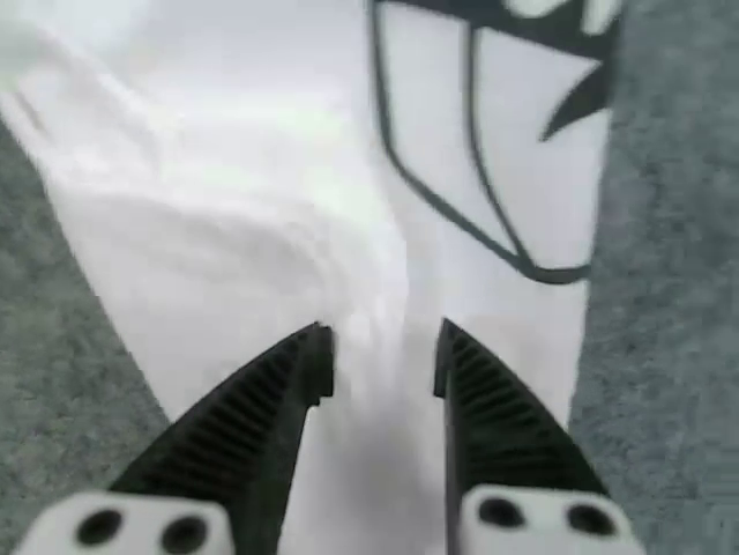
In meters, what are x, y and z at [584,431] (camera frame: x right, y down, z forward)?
(0.075, 0.054, 0.178)

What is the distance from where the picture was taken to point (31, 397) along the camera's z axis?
0.162 meters

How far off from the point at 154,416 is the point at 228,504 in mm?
100

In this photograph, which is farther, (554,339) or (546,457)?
(554,339)

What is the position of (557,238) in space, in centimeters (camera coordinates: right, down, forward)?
(5.4, -0.9, 14.5)

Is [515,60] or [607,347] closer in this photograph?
[515,60]

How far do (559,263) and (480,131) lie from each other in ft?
0.150

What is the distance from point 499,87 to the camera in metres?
0.129

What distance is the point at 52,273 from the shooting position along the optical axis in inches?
5.70

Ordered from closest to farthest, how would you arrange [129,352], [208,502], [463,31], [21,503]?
[208,502], [463,31], [129,352], [21,503]

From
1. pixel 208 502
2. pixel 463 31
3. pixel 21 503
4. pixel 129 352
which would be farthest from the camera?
pixel 21 503

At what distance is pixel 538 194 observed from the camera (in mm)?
139

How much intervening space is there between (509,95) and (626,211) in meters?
0.047

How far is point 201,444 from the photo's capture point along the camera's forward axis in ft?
0.299

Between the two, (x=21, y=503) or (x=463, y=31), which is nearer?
(x=463, y=31)

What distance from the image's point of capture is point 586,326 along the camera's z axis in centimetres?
16.0

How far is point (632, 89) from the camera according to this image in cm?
13.0

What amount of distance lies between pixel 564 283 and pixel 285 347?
0.084 metres

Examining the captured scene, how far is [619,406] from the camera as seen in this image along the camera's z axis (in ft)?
0.570

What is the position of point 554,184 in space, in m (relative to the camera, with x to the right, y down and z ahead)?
(0.050, -0.023, 0.139)

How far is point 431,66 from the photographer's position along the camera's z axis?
0.125 metres

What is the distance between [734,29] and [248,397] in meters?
0.140
